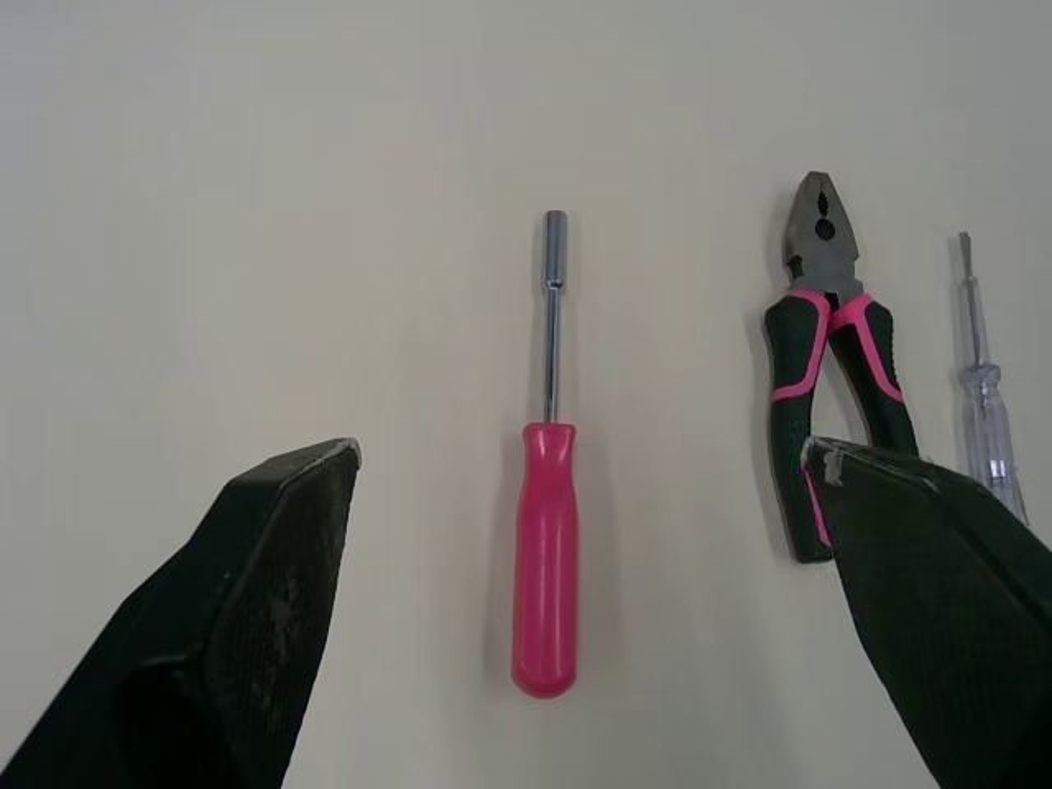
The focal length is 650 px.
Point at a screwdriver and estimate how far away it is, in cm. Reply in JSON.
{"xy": [546, 549], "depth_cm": 21.1}
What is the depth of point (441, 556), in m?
0.22
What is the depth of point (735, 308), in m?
0.26
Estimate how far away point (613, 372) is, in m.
0.25
